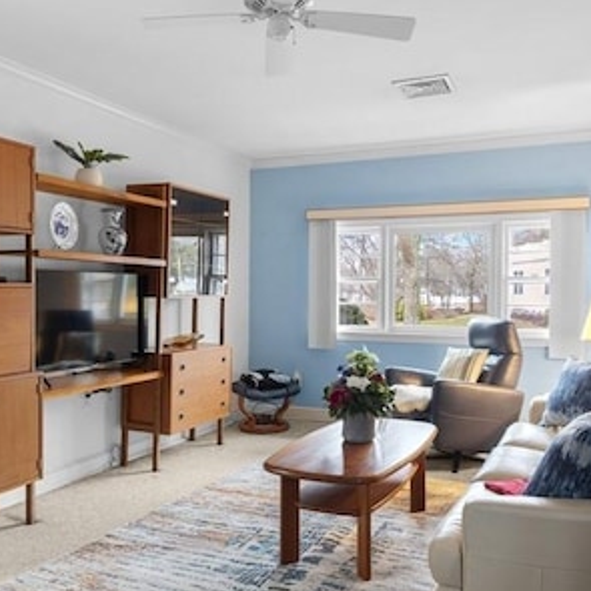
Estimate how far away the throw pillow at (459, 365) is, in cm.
497.3
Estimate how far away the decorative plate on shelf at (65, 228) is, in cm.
421.5
